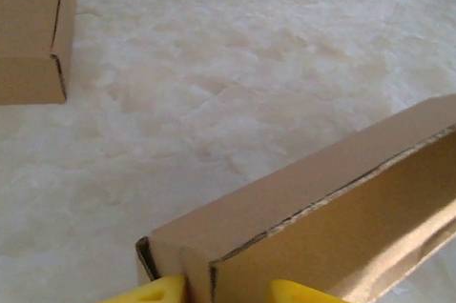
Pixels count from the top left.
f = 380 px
Query: Hand frame: the brown cardboard box at pixel (2, 8)'s up/down offset from the tool axis? Give it in inches.
Result: up by 2.0
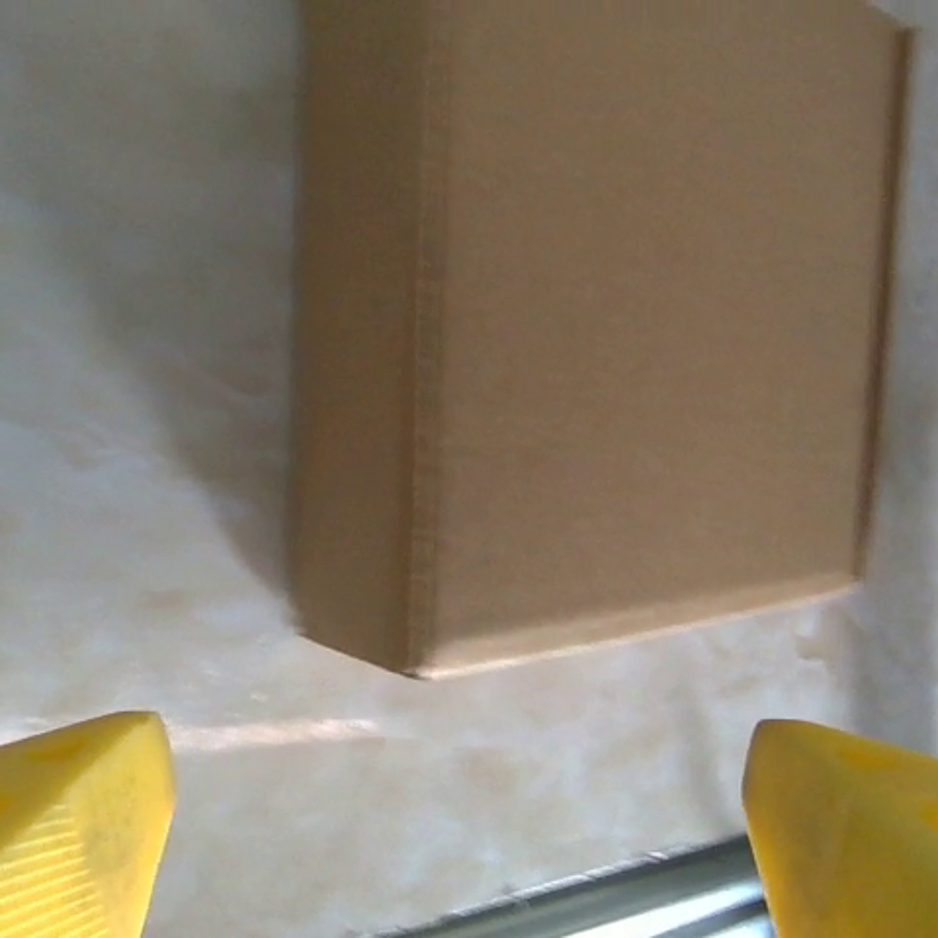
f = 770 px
Query: Hand frame: the brown cardboard box at pixel (596, 225)'s up/down offset from the tool axis? Give it in inches.
Result: up by 2.0
